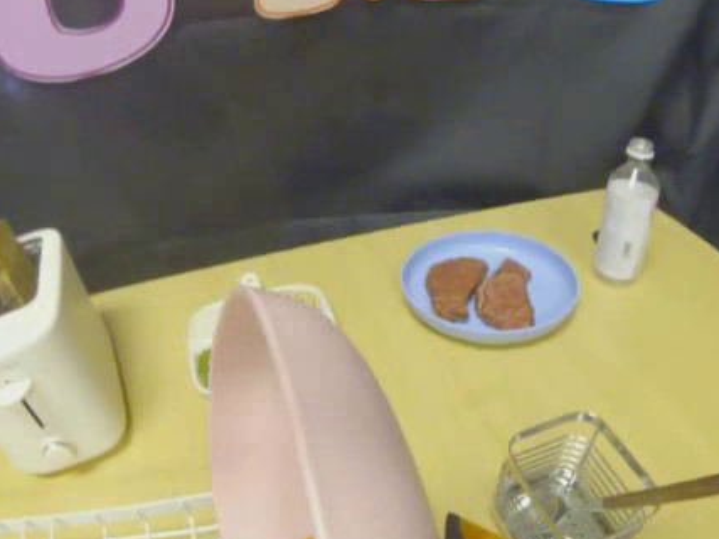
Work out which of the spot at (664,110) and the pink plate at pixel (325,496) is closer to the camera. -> the pink plate at pixel (325,496)
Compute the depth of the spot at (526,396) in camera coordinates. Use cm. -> ~50.9 cm
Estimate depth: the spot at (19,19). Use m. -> ~0.555 m
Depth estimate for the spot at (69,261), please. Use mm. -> ~507 mm
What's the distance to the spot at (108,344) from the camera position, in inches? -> ~21.9 in
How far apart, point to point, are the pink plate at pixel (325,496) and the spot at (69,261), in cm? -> ~51.4 cm
